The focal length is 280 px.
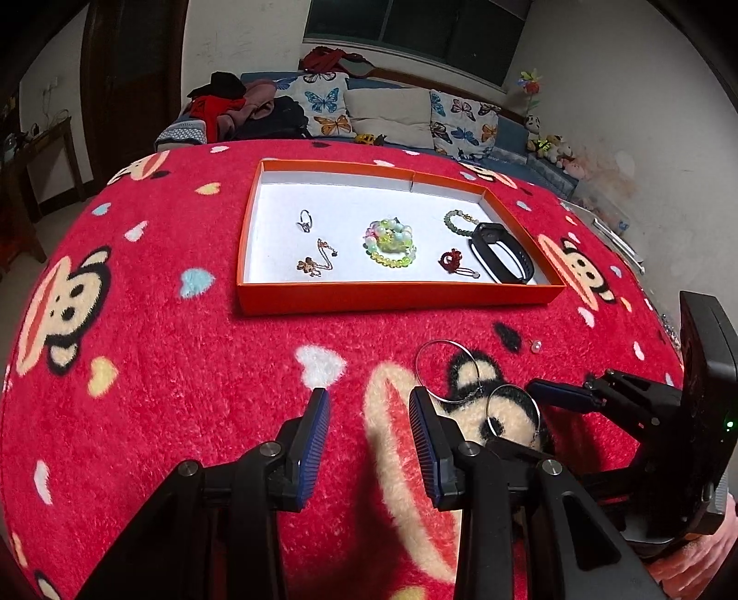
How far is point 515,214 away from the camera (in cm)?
38.7

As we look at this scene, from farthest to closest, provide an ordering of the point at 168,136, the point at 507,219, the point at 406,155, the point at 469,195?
the point at 168,136 → the point at 406,155 → the point at 469,195 → the point at 507,219

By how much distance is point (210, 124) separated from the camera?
0.878m

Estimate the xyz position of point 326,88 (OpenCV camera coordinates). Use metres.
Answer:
(-0.248, -1.342, 1.216)

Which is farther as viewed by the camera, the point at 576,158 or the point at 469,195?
the point at 576,158

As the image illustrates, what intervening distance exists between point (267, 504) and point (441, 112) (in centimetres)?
202.7

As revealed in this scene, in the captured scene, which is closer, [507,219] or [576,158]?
[507,219]

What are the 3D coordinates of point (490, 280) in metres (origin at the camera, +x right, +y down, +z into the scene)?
(0.118, -0.039, 0.258)

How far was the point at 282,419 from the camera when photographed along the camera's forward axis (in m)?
0.145

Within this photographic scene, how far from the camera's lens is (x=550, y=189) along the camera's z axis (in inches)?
64.41

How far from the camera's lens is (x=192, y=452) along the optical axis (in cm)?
12.0

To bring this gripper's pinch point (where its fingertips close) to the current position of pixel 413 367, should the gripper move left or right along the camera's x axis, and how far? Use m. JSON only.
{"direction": "right", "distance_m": 0.029}

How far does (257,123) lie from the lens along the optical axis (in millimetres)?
1050

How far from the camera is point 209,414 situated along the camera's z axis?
0.135 m

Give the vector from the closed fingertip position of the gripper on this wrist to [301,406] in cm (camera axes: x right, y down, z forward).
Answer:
(-3.8, 1.4, 2.1)

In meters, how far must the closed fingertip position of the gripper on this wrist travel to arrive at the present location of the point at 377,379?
0.042

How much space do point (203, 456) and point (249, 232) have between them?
166 millimetres

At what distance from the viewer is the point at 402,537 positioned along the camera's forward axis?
0.117 meters

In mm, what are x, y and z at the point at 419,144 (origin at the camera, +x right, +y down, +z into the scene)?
(309, -1101, 1509)

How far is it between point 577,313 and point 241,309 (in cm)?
35.2

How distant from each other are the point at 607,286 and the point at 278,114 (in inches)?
58.37

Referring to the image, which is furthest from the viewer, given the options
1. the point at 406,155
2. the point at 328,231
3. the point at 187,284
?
the point at 406,155

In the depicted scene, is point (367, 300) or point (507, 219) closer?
point (367, 300)

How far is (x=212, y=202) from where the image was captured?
0.251 m

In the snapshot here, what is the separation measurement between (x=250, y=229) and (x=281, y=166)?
0.109 m

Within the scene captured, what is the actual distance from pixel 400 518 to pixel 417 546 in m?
0.020

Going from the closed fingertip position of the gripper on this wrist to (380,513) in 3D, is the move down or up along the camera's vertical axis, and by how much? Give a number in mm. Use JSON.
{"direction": "down", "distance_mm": 66}
